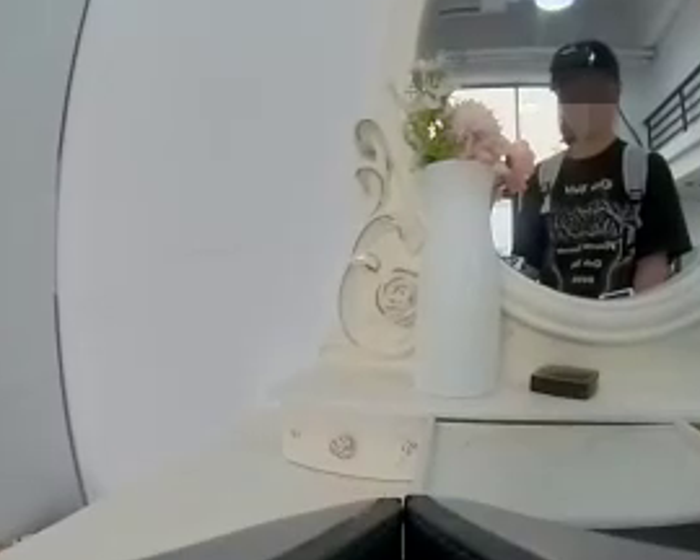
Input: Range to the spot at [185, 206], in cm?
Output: 62.9 centimeters
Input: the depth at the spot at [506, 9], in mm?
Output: 457 millimeters
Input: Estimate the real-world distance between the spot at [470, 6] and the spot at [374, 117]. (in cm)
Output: 21.8 centimeters
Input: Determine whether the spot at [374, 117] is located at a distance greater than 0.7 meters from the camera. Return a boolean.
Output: False
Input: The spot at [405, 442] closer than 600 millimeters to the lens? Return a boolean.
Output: True
